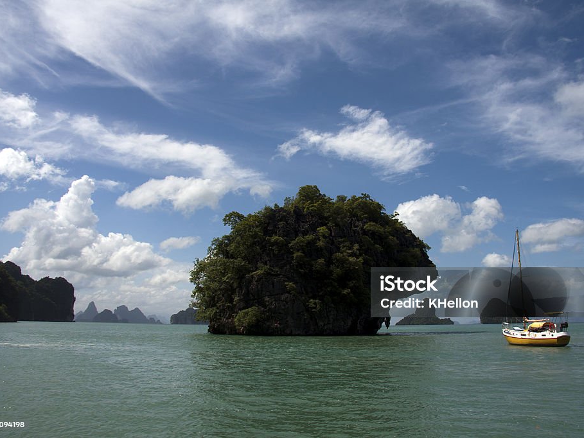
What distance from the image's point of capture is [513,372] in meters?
27.5

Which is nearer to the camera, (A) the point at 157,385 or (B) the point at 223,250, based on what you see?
(A) the point at 157,385

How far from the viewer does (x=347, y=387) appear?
21.7 m

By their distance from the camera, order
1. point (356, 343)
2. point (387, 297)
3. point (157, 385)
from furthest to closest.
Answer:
point (387, 297) → point (356, 343) → point (157, 385)

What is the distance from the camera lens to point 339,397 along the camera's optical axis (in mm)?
19283

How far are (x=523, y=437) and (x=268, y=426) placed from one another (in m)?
7.92

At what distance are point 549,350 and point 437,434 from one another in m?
35.2

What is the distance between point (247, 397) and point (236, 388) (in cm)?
216

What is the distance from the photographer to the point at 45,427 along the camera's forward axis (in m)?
15.0

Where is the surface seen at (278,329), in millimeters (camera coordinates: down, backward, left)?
(16059, -66643, 1948)

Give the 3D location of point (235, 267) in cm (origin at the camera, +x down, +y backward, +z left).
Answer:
(727, -6842, 839)

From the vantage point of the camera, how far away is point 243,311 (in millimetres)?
66495

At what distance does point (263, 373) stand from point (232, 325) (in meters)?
44.2

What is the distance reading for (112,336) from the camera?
245 ft

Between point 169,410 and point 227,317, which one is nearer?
point 169,410

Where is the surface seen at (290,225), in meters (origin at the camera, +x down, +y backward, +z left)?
(1.14, -72.86, 0.29)

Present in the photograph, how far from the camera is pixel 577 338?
66491mm

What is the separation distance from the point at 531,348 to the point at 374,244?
34387 mm

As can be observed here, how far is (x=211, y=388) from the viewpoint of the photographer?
21907mm

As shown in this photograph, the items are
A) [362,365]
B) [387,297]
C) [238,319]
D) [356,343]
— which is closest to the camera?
[362,365]

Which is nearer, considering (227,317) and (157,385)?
(157,385)

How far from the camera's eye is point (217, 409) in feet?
57.2

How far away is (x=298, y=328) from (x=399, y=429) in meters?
53.8
